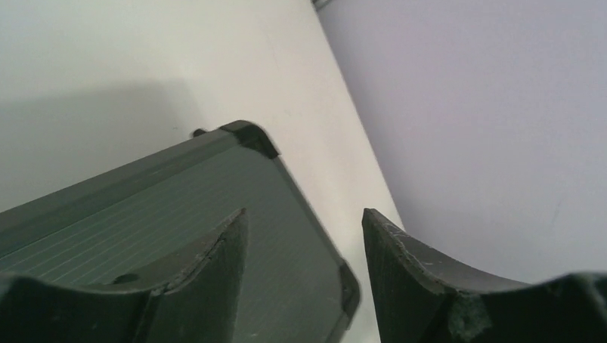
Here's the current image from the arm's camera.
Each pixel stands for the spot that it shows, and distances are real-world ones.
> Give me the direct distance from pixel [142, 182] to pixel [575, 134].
Around 692mm.
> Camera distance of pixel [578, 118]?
About 557mm.
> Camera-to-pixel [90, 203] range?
176mm from the camera.
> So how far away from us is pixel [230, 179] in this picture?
Approximately 256mm.
